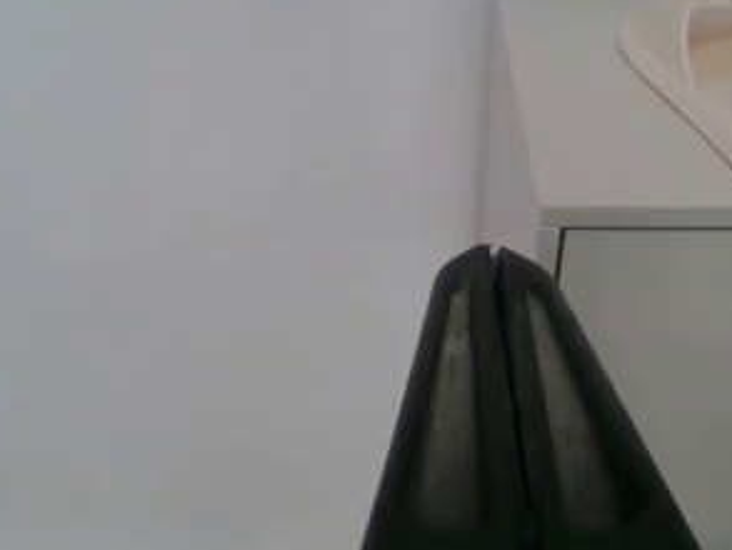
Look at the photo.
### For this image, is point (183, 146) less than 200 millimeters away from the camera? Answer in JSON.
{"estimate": false}

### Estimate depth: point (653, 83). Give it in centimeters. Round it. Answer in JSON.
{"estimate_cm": 31}

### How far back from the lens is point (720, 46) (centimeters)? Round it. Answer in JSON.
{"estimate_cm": 31}

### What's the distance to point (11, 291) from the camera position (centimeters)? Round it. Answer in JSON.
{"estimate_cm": 56}

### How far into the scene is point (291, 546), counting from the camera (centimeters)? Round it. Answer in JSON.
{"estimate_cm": 72}

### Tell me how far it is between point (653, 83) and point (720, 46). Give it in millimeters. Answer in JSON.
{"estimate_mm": 31}

